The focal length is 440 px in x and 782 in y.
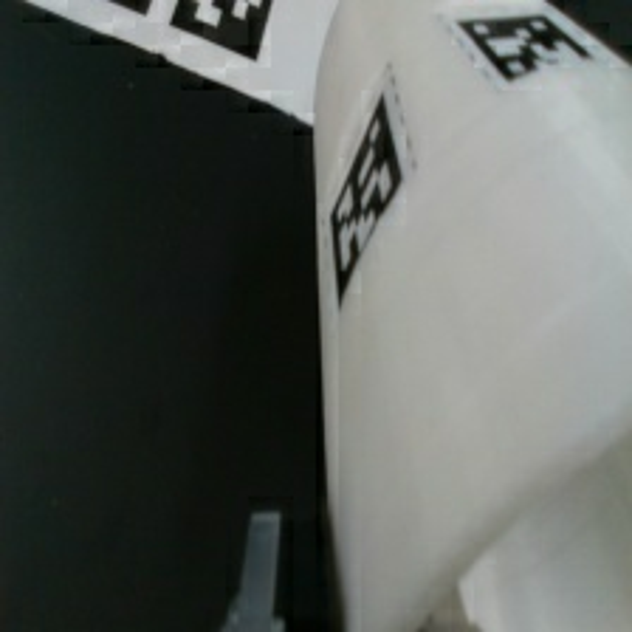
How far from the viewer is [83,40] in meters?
0.231

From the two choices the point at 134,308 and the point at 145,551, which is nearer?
the point at 145,551

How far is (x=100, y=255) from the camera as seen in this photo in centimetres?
20.6

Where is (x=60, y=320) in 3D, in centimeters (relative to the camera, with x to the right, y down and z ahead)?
(-11.7, 0.2, 20.1)

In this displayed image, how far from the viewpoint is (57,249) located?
208 millimetres

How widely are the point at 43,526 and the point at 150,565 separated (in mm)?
47

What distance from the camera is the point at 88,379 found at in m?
0.194

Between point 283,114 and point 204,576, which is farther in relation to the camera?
point 283,114

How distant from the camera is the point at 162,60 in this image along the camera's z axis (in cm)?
22.5

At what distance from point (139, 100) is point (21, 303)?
7.6 centimetres

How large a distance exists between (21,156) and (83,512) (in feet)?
0.356

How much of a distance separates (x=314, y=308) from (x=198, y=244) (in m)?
0.057

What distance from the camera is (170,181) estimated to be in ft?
0.692

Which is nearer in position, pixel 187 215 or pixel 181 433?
pixel 181 433

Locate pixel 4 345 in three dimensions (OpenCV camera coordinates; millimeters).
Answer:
(-142, 9, 200)

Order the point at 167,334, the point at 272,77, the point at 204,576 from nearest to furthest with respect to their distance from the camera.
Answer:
the point at 204,576 → the point at 167,334 → the point at 272,77

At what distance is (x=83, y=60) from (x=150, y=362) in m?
0.103

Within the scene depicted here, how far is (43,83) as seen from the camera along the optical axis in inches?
8.97

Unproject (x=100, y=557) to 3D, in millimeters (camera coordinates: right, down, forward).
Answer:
(-88, 55, 179)

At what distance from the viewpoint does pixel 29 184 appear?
216mm

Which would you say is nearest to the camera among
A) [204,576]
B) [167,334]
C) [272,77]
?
[204,576]

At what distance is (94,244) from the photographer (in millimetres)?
207

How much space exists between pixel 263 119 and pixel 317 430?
8.9 centimetres
